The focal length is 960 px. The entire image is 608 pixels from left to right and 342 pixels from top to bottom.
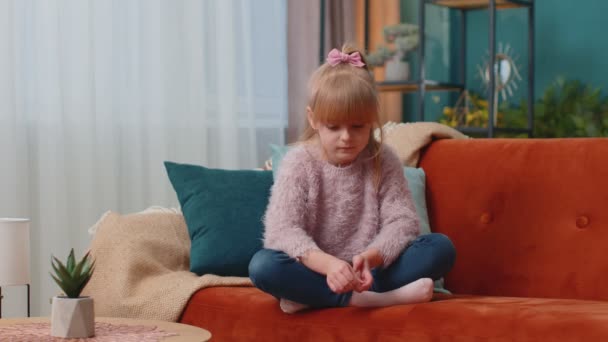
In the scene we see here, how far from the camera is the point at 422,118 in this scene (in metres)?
4.29

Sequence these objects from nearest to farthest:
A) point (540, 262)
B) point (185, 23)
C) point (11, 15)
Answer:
point (540, 262) → point (11, 15) → point (185, 23)

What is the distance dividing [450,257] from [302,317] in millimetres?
356

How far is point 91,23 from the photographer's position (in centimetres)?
339

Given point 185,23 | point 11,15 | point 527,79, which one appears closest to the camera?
point 11,15

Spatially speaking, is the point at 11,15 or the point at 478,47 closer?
the point at 11,15

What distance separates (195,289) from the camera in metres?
2.32

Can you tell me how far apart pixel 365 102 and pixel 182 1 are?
1.82 meters

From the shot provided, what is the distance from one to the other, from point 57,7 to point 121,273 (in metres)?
1.26

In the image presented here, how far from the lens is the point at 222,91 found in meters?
3.91

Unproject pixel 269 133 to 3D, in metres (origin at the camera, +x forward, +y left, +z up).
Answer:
(4.14, 0.15, 0.16)

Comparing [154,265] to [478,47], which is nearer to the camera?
[154,265]

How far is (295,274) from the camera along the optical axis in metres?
2.04

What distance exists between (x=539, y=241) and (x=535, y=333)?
2.08ft

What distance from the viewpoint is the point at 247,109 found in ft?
13.2

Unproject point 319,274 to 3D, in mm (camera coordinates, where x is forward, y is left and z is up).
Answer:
(2062, -33, -223)

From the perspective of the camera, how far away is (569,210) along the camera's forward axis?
2.40 meters

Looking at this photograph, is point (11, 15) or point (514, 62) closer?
point (11, 15)

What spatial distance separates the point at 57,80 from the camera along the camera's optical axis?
3293 millimetres

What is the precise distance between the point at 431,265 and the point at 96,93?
5.80 feet

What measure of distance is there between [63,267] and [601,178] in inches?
53.2

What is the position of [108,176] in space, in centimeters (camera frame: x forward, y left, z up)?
(349, 71, -2)

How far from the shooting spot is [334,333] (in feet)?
6.64
